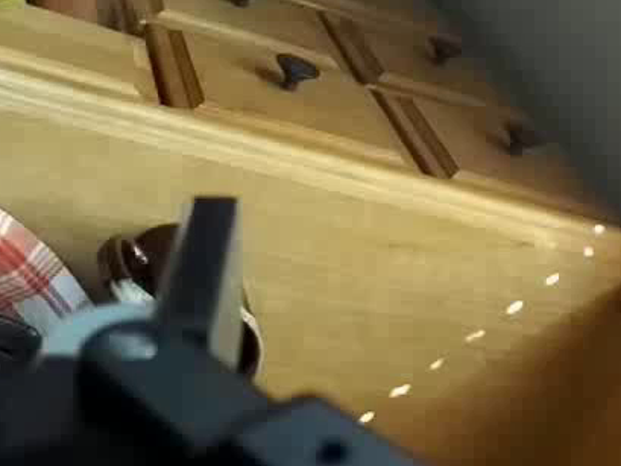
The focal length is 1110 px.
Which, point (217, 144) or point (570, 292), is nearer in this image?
point (217, 144)

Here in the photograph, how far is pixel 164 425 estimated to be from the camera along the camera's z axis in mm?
103

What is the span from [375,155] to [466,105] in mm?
205

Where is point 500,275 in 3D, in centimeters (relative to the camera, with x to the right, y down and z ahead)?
(12.3, 2.7, 72.5)

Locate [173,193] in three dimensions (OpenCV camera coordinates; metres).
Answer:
(-0.077, -0.023, 0.630)

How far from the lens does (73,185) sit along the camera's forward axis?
61.2cm

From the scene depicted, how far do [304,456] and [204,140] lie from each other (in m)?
0.536

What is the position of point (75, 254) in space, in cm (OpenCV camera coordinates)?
(-13.3, 1.1, 63.6)

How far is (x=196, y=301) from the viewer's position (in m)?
0.129

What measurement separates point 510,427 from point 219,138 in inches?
12.81

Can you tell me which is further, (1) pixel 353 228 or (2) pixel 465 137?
(2) pixel 465 137

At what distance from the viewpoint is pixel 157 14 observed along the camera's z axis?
30.78 inches

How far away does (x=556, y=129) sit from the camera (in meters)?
0.995

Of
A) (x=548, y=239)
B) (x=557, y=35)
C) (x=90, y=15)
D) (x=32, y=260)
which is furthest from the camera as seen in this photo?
(x=557, y=35)

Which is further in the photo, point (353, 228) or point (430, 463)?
point (430, 463)

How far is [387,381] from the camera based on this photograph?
0.752 m

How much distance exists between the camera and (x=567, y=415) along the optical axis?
2.593 ft

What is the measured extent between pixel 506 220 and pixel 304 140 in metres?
0.142

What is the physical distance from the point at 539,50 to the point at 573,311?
0.365 m

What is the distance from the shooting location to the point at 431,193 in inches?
26.87

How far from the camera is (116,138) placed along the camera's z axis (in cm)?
60.3

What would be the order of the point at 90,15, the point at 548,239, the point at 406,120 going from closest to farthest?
the point at 548,239 → the point at 406,120 → the point at 90,15

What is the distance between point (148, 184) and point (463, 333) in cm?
24.6
